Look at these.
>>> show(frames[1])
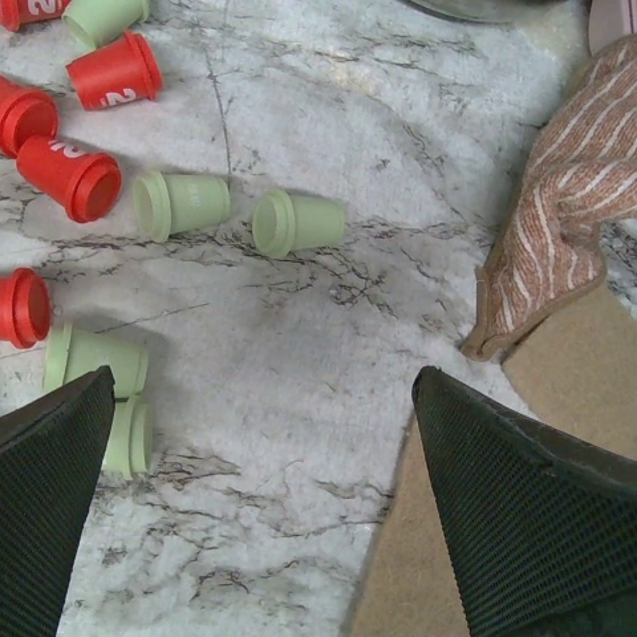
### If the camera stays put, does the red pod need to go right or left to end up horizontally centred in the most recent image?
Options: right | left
right

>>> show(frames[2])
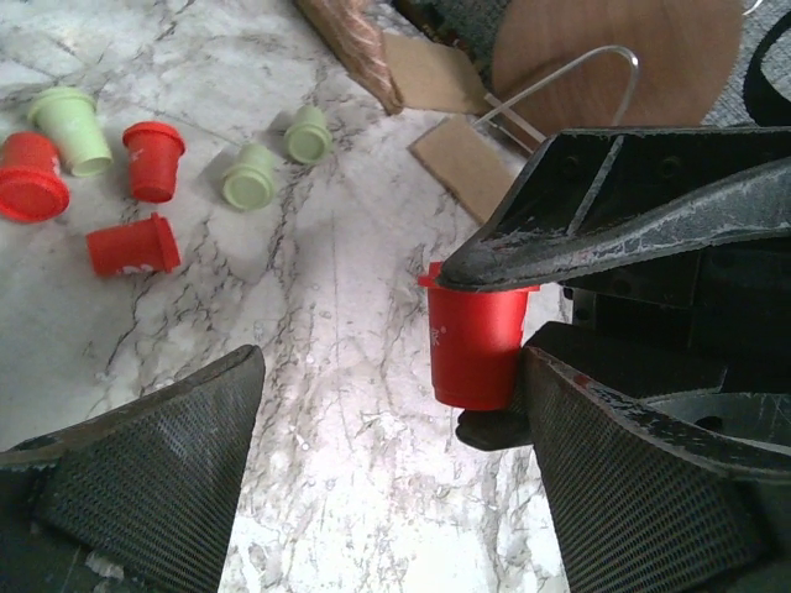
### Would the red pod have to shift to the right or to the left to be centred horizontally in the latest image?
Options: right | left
right

